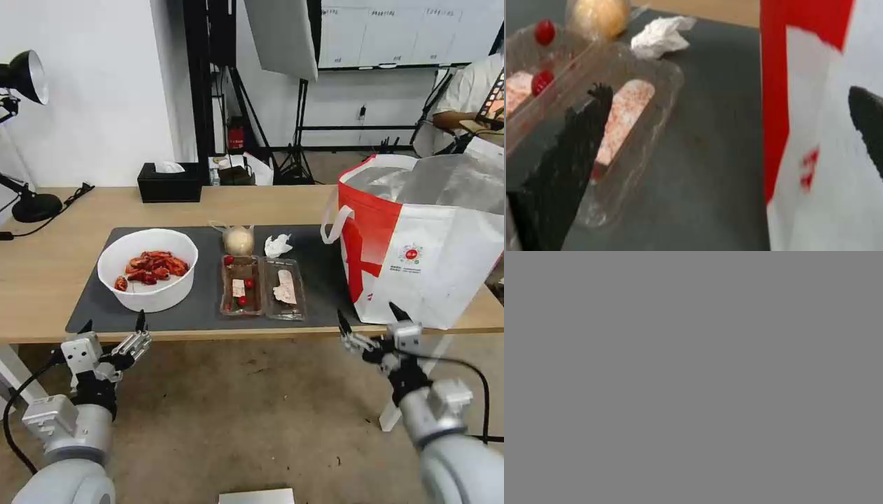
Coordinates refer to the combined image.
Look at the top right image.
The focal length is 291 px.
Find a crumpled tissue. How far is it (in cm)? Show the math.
Pixel: (661, 37)
Endpoints: (630, 47), (692, 25)
Apparent size = √((692 − 630)² + (47 − 25)²) = 66 px
Real size ≈ 9.9 cm
Distance = focal length × real size ÷ apparent size = 291 × 9.9 ÷ 66 = 43.6 cm
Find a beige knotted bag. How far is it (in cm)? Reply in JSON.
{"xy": [598, 9], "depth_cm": 42.2}
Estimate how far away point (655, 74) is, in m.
0.38
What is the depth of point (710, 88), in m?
0.37
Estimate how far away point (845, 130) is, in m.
0.16
